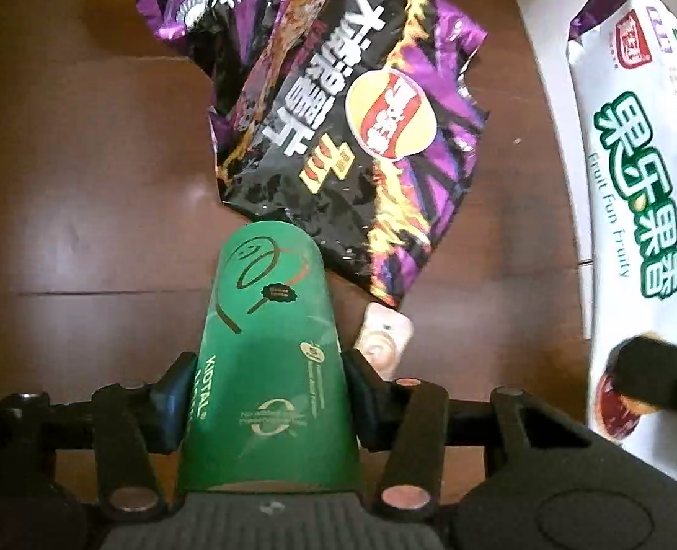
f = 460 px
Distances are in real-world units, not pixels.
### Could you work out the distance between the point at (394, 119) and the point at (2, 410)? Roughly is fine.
Approximately 27 cm.

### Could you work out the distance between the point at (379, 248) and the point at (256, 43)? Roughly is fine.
Approximately 14 cm.

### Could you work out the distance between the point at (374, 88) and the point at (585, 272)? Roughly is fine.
Approximately 23 cm.

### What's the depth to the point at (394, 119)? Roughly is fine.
Approximately 29 cm.

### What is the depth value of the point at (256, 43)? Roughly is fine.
Approximately 17 cm.

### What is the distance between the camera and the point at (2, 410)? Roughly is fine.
Approximately 7 cm.

